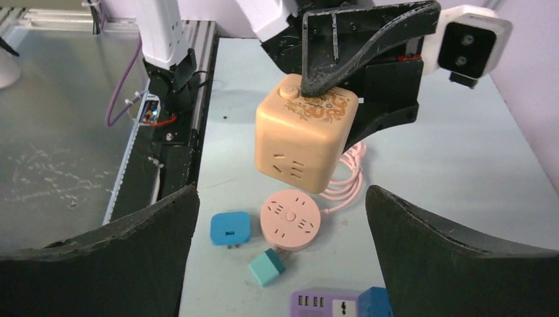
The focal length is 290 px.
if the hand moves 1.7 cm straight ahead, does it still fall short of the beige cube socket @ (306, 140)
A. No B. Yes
B. Yes
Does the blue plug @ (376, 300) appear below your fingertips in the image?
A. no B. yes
B. yes
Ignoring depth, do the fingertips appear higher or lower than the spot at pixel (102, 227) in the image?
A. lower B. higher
B. higher
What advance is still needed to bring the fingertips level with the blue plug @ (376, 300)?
0.007 m
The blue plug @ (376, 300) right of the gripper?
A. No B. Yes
B. Yes
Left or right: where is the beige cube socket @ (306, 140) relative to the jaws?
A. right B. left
A. right
